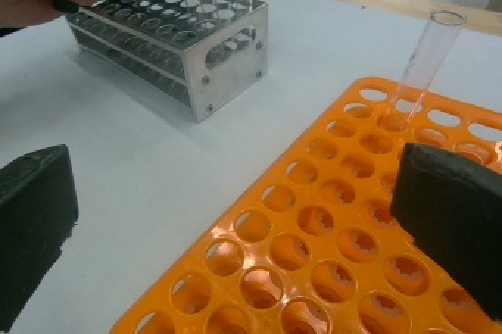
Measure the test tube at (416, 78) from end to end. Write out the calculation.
Real size ≈ 7.0 cm
Opposite edges: (391, 130), (451, 10)
Size in the image = √((451 - 391)² + (130 - 10)²) = 134 px
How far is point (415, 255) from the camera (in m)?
0.143
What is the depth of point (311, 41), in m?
0.368
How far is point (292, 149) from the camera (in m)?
0.194
